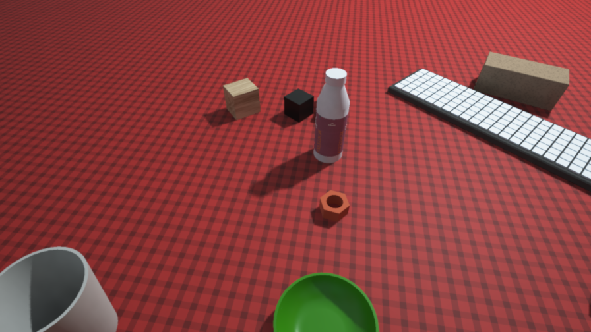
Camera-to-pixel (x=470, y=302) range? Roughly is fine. 15 in
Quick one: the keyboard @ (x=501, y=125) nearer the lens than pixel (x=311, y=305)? nope
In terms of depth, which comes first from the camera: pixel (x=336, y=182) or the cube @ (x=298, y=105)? pixel (x=336, y=182)
